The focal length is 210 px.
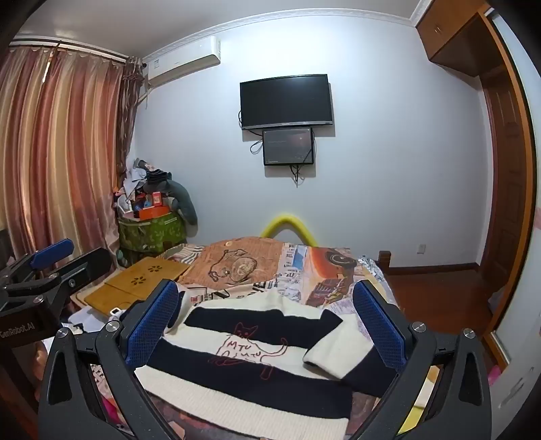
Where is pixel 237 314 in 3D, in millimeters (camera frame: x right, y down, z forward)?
(-69, 239, 516)

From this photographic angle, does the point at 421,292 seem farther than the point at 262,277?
Yes

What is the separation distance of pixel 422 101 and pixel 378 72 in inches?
18.02

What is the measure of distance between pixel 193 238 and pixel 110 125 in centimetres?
152.4

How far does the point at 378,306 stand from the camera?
88 mm

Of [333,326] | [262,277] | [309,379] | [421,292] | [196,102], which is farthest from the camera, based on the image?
[196,102]

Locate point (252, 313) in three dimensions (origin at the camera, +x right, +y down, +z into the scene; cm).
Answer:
(-2.9, 23.3, 51.3)

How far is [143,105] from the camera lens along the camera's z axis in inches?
71.01

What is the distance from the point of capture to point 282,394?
25.0cm

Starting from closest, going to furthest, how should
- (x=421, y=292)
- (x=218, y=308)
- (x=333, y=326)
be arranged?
(x=333, y=326), (x=218, y=308), (x=421, y=292)

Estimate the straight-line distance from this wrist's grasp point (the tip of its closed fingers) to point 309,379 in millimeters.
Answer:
297

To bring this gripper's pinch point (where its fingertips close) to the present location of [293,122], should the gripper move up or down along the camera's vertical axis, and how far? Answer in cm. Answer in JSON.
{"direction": "up", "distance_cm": 81.6}

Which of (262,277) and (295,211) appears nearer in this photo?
(262,277)

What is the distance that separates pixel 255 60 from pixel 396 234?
196.5cm

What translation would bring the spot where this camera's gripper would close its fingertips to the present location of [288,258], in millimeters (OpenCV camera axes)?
(110, 113, 789)

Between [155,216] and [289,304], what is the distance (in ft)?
4.807

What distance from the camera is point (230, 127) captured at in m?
1.658

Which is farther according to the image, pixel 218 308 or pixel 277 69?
pixel 277 69

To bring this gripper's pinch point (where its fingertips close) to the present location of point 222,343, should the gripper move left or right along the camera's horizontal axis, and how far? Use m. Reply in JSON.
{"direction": "left", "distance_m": 0.092}

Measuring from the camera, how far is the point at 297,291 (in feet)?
2.042

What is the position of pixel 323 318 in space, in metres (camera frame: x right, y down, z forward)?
(0.132, 0.209, 0.420)

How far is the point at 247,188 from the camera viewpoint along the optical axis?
175.5 cm

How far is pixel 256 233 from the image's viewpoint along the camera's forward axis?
6.021 feet

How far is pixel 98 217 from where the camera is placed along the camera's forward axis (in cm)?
147.3

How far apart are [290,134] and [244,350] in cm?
146.9

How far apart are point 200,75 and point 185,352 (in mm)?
2152

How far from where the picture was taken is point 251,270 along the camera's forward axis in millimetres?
840
